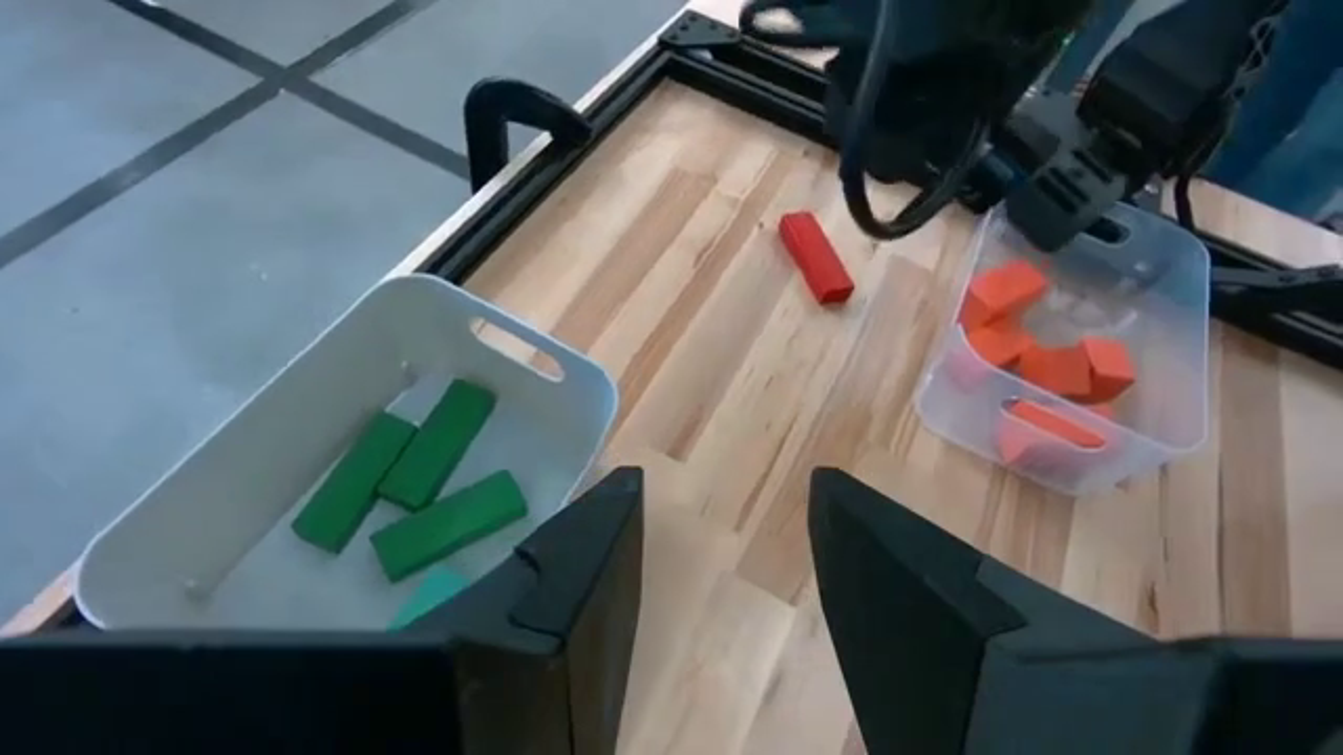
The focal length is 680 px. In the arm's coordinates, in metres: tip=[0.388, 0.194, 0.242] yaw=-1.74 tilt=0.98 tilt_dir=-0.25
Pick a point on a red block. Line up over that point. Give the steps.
Red block: pixel (827, 279)
Going straight down, the gripper lands at: (633, 740)
Error right in the picture ≈ 0.123 m
Error up in the picture ≈ 0.286 m
Picture right, in the arm's axes = (cos(yaw), sin(yaw)) = (cos(-1.74), sin(-1.74)) = (-0.168, -0.986)
Picture up, in the arm's axes = (-sin(yaw), cos(yaw)) = (0.986, -0.168)
Move = error right · picture right + error up · picture up = 0.123 · (-0.168, -0.986) + 0.286 · (0.986, -0.168) = (0.261, -0.169) m
Goal = tip + move = (0.388, 0.194) + (0.261, -0.169) = (0.649, 0.025) m
Length of the move = √(0.261² + (-0.169)²) = 0.311 m
Lined up to begin with (within 0.02 m)? 0.311 ≥ 0.02, so no
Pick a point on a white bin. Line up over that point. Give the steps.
White bin: pixel (198, 563)
Going straight down, the gripper lands at: (633, 740)
Error right in the picture ≈ -0.202 m
Error up in the picture ≈ 0.063 m
Picture right, in the arm's axes = (cos(yaw), sin(yaw)) = (cos(-1.74), sin(-1.74)) = (-0.168, -0.986)
Picture up, in the arm's axes = (-sin(yaw), cos(yaw)) = (0.986, -0.168)
Move = error right · picture right + error up · picture up = -0.202 · (-0.168, -0.986) + 0.063 · (0.986, -0.168) = (0.096, 0.189) m
Goal = tip + move = (0.388, 0.194) + (0.096, 0.189) = (0.484, 0.383) m
Length of the move = √(0.096² + 0.189²) = 0.212 m
Lined up to begin with (within 0.02 m)? 0.212 ≥ 0.02, so no
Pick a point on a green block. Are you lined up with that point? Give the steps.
Green block: pixel (416, 542)
Going straight down, the gripper lands at: (633, 740)
Error right in the picture ≈ -0.112 m
Error up in the picture ≈ 0.083 m
Picture right, in the arm's axes = (cos(yaw), sin(yaw)) = (cos(-1.74), sin(-1.74)) = (-0.168, -0.986)
Picture up, in the arm's axes = (-sin(yaw), cos(yaw)) = (0.986, -0.168)
Move = error right · picture right + error up · picture up = -0.112 · (-0.168, -0.986) + 0.083 · (0.986, -0.168) = (0.101, 0.096) m
Goal = tip + move = (0.388, 0.194) + (0.101, 0.096) = (0.489, 0.290) m
Length of the move = √(0.101² + 0.096²) = 0.139 m
Lined up (within 0.02 m)? 0.139 ≥ 0.02, so no
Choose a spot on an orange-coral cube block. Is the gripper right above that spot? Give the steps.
Orange-coral cube block: pixel (1010, 286)
Going straight down, the gripper lands at: (633, 740)
Error right in the picture ≈ 0.246 m
Error up in the picture ≈ 0.277 m
Picture right, in the arm's axes = (cos(yaw), sin(yaw)) = (cos(-1.74), sin(-1.74)) = (-0.168, -0.986)
Picture up, in the arm's axes = (-sin(yaw), cos(yaw)) = (0.986, -0.168)
Move = error right · picture right + error up · picture up = 0.246 · (-0.168, -0.986) + 0.277 · (0.986, -0.168) = (0.232, -0.289) m
Goal = tip + move = (0.388, 0.194) + (0.232, -0.289) = (0.620, -0.095) m
Length of the move = √(0.232² + (-0.289)²) = 0.371 m
Lined up (within 0.02 m)? 0.371 ≥ 0.02, so no
